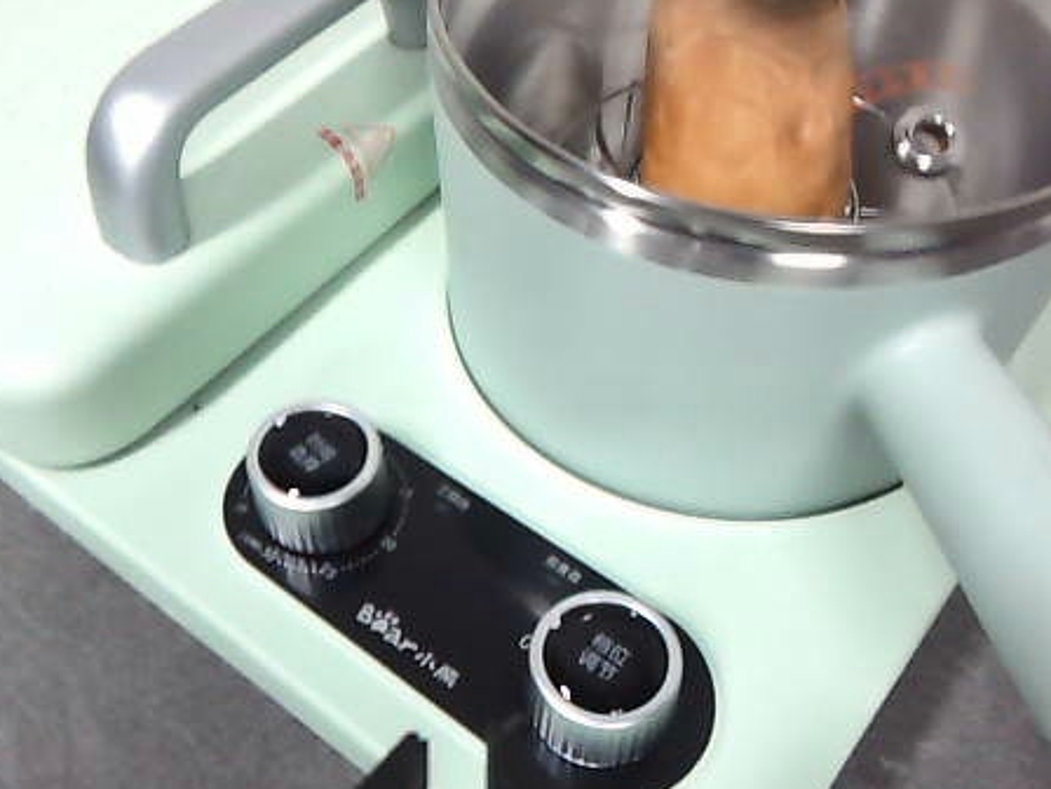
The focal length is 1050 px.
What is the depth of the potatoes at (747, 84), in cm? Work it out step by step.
True size ≈ 4.6 cm
Edges: (649, 78), (853, 92)
Size in the image = sqrt((853 - 649)^2 + (92 - 78)^2) = 204 px
Depth = focal length * true size / size in the image = 1050 * 4.6 / 204 = 23.7 cm
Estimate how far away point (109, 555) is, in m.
0.277
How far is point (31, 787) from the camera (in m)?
0.289
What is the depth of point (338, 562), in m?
0.258
